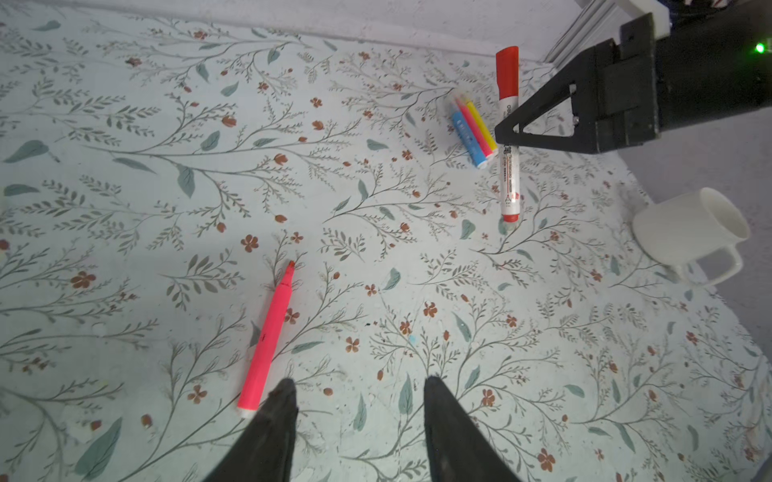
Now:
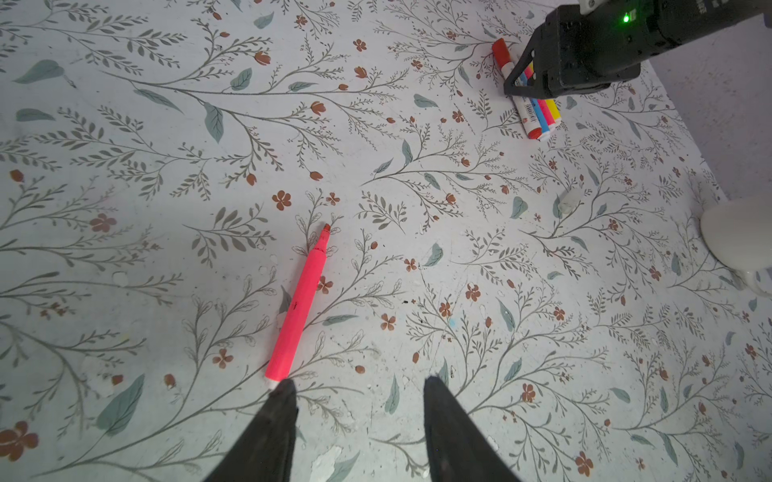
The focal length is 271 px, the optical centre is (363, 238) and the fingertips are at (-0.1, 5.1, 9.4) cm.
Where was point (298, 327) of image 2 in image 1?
[267, 358]
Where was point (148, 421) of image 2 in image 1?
[126, 462]
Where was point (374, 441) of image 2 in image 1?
[344, 459]
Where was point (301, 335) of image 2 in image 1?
[271, 364]
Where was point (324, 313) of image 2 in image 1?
[292, 342]
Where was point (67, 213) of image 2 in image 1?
[49, 274]
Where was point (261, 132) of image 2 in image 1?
[229, 185]
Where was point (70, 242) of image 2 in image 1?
[52, 300]
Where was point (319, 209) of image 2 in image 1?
[285, 248]
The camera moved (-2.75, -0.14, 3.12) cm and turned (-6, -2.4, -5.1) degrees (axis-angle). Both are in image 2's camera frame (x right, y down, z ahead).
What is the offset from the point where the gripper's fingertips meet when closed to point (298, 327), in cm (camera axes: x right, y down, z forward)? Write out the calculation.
Same point in image 1: (267, 358)
Lens distortion: small
Without the rotation = (267, 358) rotated by (6, 2.4, 5.1) degrees = (274, 316)
Parallax in x = 274 - 298 = -24 px
Pixels from centre = 274 - 363 = -89 px
Depth = (focal length · move right - pixels from centre · move ahead) / parallax = (271 · (-2.75) - (-89) · 3.12) / (-24) = (-745.25 - (-277.68)) / (-24) = -467.57 / (-24) = 19.5 cm
Right of the camera ≈ -4.7 cm
Down from the camera ≈ 6.0 cm
From the fingertips = (right, down, depth) - fingertips = (-4.7, 6.0, 19.5) - (-0.1, 5.1, 9.4) = (-4.6, 0.9, 10.1) cm
If I closed now, would that point be between the fingertips? no
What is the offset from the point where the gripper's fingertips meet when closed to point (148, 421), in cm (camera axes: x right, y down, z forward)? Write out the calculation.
Same point in image 1: (126, 462)
Lens distortion: small, but non-square pixels can throw off triangulation
Depth by eye ≈ 17.2 cm
Right of the camera ≈ -13.6 cm
Down from the camera ≈ 11.0 cm
From the fingertips = (right, down, depth) - fingertips = (-13.6, 11.0, 17.2) - (-0.1, 5.1, 9.4) = (-13.5, 5.9, 7.8) cm
If I closed now, would that point be between the fingertips? no
